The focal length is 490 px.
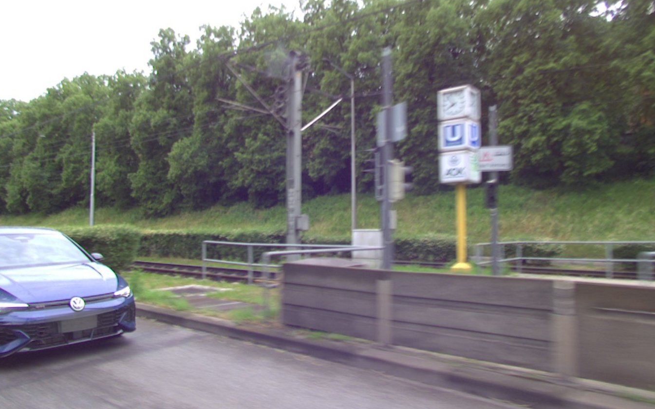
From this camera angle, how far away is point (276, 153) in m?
38.1

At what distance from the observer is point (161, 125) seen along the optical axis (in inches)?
1796

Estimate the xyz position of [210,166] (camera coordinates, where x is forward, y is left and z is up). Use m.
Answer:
(43.85, 10.60, 3.36)

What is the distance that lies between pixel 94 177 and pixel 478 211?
38.1 m

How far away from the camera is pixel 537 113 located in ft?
91.9

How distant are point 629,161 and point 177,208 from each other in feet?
127

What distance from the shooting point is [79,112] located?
2251 inches

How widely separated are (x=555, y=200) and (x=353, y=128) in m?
14.6

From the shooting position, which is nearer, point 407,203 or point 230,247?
point 230,247

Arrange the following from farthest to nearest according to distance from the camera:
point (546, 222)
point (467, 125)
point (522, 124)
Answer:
point (522, 124) > point (546, 222) > point (467, 125)

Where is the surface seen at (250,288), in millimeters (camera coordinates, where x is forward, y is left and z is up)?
(9310, 1483, -1568)

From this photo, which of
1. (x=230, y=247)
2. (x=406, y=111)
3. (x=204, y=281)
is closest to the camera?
(x=406, y=111)

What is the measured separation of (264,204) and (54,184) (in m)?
33.7

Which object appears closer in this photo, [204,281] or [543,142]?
[204,281]

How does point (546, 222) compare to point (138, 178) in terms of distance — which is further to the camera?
point (138, 178)

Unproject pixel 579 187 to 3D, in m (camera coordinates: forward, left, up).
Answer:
(27.84, -14.26, 0.95)

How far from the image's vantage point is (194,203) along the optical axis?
44.4 m

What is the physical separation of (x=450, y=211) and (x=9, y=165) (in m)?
60.6

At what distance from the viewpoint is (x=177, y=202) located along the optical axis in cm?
4594

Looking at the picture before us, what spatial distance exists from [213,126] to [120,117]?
43.1ft

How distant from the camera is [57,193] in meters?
57.7

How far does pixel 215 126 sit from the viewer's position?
42746 millimetres

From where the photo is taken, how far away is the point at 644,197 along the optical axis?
25.1 metres
